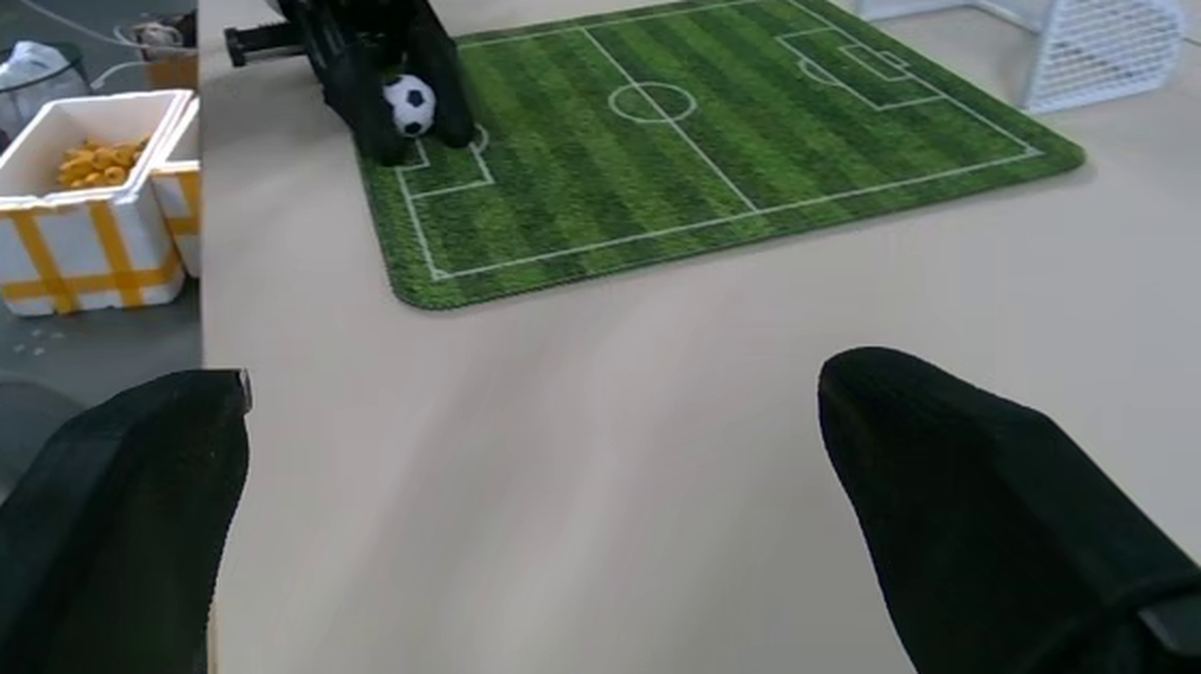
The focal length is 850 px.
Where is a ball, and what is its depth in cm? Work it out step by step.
Pixel: (409, 93)
Edge pixels: (402, 75), (424, 133)
Size in pixels = √((424 − 402)² + (133 − 75)²) = 62 px
Physical size ≈ 2.3 cm
Distance = focal length × physical size / size in pixels = 850 × 2.3 / 62 = 31.5 cm
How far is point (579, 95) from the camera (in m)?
0.34
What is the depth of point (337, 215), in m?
0.29
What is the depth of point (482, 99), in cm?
34.1
